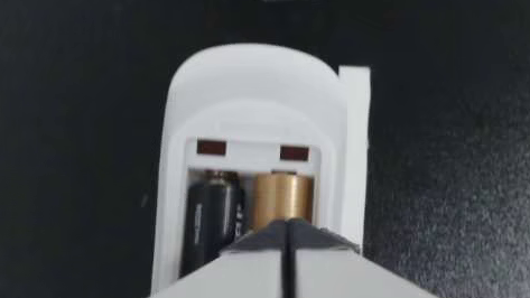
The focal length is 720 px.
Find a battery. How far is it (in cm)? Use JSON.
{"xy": [214, 202], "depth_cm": 17.5}
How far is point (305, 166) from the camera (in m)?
0.177
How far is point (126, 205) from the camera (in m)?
0.194
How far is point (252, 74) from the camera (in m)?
0.184
